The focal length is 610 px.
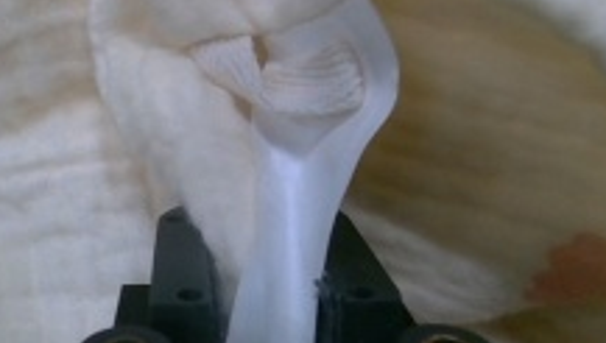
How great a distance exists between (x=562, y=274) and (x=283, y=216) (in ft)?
0.144

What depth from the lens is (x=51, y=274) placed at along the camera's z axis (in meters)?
0.097

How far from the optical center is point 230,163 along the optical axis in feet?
0.326

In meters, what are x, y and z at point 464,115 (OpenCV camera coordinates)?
(0.026, -0.009, 0.108)

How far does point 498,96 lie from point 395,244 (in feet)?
0.096

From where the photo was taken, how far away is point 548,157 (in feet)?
0.341

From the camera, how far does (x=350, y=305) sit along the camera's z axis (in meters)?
0.075

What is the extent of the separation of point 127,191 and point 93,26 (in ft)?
0.131

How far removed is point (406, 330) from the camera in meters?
0.075

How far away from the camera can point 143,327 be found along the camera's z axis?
0.069 meters

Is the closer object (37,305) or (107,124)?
(37,305)

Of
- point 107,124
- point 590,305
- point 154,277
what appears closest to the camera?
point 154,277

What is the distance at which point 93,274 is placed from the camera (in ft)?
0.318

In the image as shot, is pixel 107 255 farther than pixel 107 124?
No

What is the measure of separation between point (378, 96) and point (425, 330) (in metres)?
0.043

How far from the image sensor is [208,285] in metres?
0.078

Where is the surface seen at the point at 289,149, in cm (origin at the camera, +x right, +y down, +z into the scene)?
(-0.3, -0.3, 10.0)

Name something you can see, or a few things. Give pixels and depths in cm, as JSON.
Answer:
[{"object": "orange-brown stain", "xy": [582, 266], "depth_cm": 10.0}]
